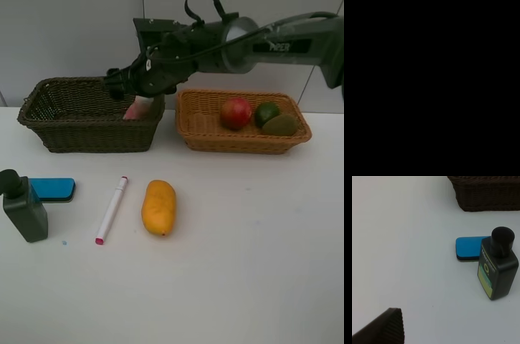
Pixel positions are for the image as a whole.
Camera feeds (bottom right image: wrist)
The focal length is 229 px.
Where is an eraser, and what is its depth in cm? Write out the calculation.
Pixel: (469, 248)
Opposite edges: (471, 236), (472, 261)
Size in pixels = √((472 - 471)² + (261 - 236)²) = 25 px
Actual size ≈ 5.1 cm
Depth = focal length × actual size / size in pixels = 229 × 5.1 / 25 = 46.7 cm
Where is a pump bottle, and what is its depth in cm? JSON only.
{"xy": [497, 266], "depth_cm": 32.3}
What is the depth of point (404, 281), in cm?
41.3
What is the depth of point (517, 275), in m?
0.436
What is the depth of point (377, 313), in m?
0.376
